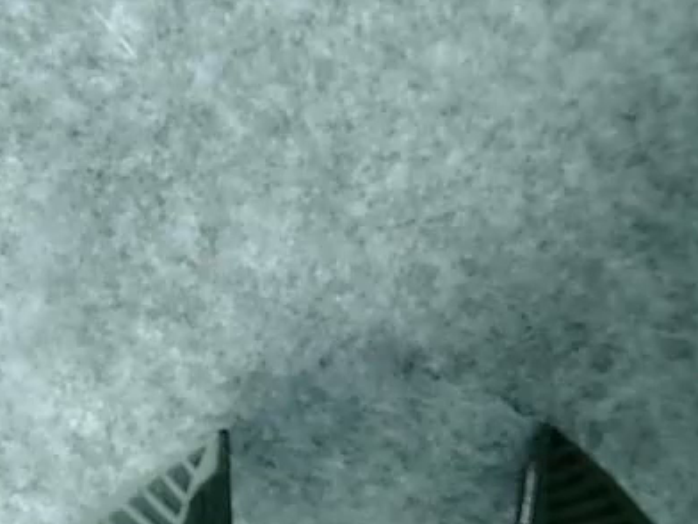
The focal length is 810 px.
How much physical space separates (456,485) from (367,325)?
29 mm

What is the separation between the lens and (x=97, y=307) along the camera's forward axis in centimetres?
11.7

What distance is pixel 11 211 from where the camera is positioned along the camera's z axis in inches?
4.47

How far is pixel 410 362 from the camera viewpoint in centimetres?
11.9

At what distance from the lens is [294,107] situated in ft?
0.365

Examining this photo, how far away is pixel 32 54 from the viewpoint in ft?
0.358

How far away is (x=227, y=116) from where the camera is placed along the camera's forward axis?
0.365 ft

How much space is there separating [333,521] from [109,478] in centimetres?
3.5

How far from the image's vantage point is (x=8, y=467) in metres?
0.122

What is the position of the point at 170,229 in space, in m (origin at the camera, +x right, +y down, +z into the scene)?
(-0.026, -0.005, 0.114)

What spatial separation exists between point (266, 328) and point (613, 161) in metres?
0.053

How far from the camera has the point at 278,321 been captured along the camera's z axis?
11.7 centimetres

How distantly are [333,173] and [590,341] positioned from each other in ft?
0.144

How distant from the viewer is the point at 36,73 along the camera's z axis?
0.110 meters

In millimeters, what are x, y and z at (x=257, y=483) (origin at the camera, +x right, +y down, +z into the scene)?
(-14, 34, 123)

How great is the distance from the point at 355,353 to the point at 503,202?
0.030m

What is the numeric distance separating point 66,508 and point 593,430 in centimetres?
8.1

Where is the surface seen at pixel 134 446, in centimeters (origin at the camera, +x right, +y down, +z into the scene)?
(-3.3, 2.8, 12.1)
